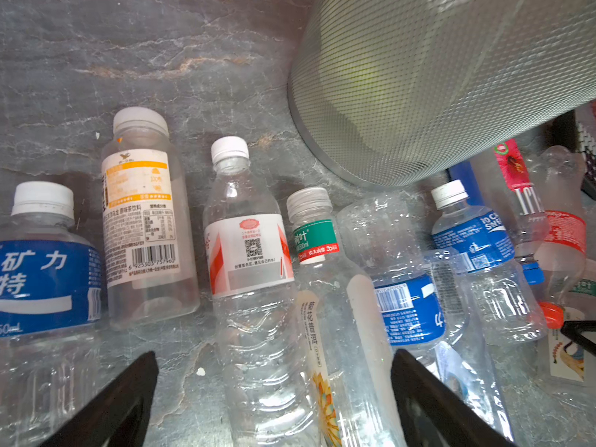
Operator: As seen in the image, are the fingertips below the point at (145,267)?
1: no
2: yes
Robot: 2
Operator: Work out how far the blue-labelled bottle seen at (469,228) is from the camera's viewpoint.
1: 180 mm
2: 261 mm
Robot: 2
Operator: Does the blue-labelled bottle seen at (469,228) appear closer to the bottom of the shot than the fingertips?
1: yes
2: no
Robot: 2
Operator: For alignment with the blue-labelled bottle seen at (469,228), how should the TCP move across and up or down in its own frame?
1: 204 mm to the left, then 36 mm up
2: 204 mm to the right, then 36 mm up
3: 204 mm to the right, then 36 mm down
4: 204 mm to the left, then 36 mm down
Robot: 3
